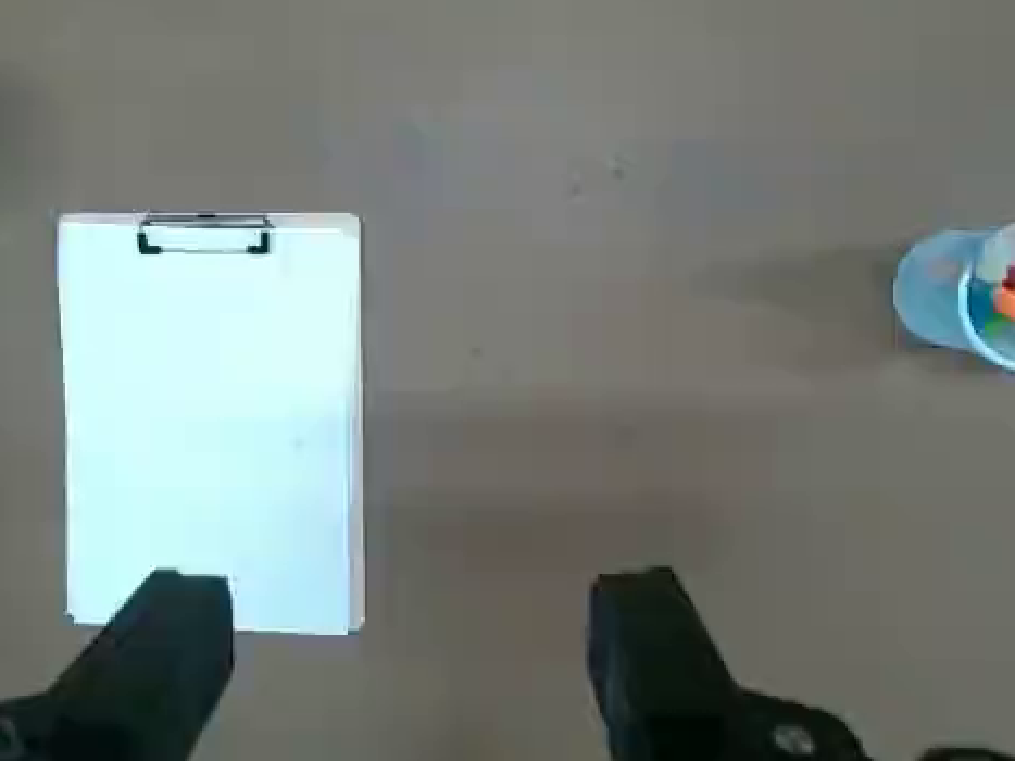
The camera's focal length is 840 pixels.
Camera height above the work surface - 61 centimetres.
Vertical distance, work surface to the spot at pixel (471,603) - 0 centimetres.
